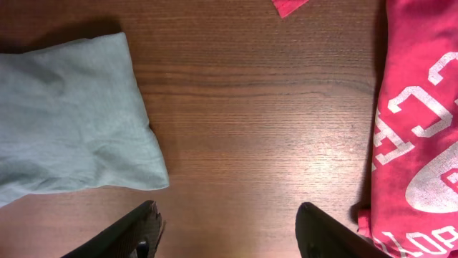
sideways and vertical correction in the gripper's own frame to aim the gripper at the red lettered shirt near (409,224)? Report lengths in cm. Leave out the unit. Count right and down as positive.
[18.5, 11.4]
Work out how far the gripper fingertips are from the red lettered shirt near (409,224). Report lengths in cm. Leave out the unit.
24.0
